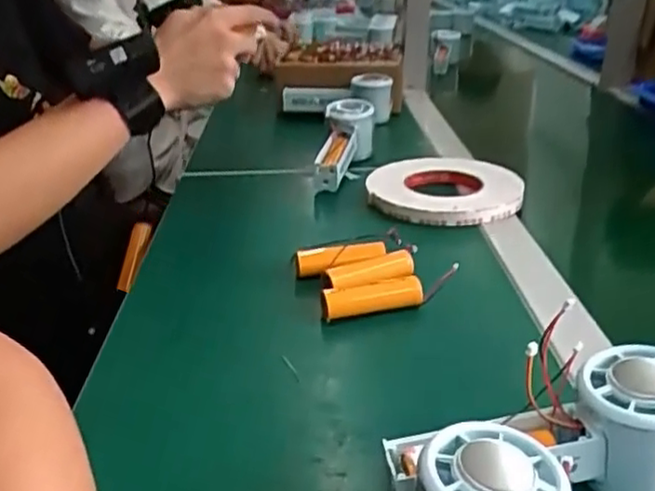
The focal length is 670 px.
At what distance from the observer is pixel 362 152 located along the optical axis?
2.710 feet

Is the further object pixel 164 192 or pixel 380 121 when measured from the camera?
pixel 164 192

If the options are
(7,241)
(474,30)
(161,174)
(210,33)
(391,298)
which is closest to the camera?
(391,298)

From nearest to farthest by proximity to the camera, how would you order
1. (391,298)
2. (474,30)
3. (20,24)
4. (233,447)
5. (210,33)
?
(233,447) < (391,298) < (210,33) < (20,24) < (474,30)

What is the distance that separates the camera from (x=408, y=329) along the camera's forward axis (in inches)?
18.97

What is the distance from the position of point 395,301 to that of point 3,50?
513 mm

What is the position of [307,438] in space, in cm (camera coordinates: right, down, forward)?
(-1.1, 10.5, 36.6)

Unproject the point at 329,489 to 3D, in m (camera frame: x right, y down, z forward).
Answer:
(0.001, 0.122, 0.335)

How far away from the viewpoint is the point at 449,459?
0.265 meters

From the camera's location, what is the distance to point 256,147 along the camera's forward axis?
47.69 inches

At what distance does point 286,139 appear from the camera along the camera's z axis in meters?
1.093

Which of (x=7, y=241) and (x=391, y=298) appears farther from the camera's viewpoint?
(x=7, y=241)

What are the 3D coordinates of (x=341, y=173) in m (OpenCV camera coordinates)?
(0.016, -0.081, 0.752)

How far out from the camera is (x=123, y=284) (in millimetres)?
638

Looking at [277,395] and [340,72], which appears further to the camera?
[340,72]

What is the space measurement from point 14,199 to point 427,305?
1.078 feet

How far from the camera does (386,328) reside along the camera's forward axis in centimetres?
47.9

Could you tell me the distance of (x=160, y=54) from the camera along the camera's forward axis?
57.3 cm

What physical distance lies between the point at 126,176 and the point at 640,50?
975mm

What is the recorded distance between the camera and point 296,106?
97.0 centimetres

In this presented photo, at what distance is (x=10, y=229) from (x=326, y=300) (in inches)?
10.44

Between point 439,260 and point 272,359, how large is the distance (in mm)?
175
